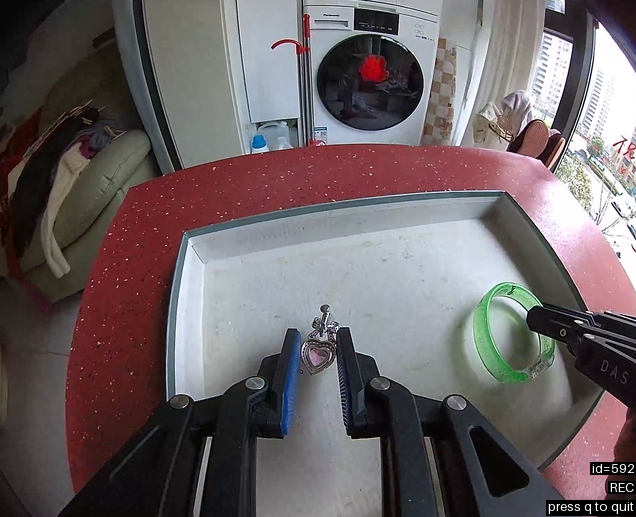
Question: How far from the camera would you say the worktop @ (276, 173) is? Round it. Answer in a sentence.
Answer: From the lens, the worktop @ (276, 173) is about 0.26 m away.

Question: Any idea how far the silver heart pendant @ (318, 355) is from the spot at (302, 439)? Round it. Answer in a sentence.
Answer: The actual distance between the silver heart pendant @ (318, 355) and the spot at (302, 439) is close to 0.05 m.

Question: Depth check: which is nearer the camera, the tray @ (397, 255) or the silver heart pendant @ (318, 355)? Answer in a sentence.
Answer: Between the tray @ (397, 255) and the silver heart pendant @ (318, 355), the one more in the foreground is the silver heart pendant.

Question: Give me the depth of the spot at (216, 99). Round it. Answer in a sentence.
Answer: The spot at (216, 99) appears at a camera distance of 0.65 m.

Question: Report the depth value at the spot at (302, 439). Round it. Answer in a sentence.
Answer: Relative to the camera, the spot at (302, 439) sits at a depth of 0.11 m.

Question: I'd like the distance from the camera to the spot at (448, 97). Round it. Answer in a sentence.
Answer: The spot at (448, 97) has a depth from the camera of 0.97 m.

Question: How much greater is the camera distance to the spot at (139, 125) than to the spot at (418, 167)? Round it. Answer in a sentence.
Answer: With the spot at (418, 167) set to zero depth, the spot at (139, 125) sits at 0.42 m.

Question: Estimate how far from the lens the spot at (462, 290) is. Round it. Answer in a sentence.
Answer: In camera coordinates, the spot at (462, 290) has a depth of 0.16 m.

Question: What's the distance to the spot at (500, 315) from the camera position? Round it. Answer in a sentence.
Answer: The camera sees the spot at (500, 315) at a depth of 0.15 m.

